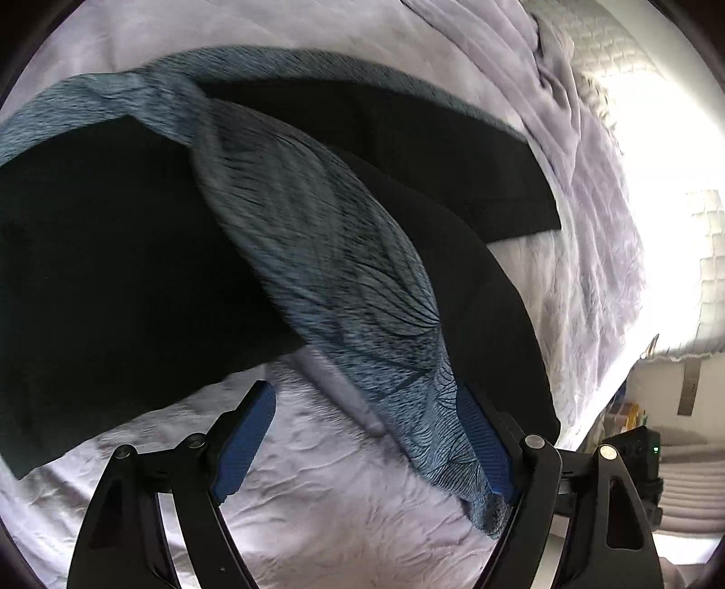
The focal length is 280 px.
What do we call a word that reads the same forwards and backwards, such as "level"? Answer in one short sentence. It is called a palindrome.
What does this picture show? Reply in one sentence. A gripper with two blue-padded fingers is over a pale, rumpled bed cover on which a black and blue-grey piece of fabric is spread out.
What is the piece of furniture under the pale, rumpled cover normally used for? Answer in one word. Sleeping
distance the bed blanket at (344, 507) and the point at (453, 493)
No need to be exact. Around 7 cm
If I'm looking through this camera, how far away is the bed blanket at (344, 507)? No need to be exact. Around 11 cm
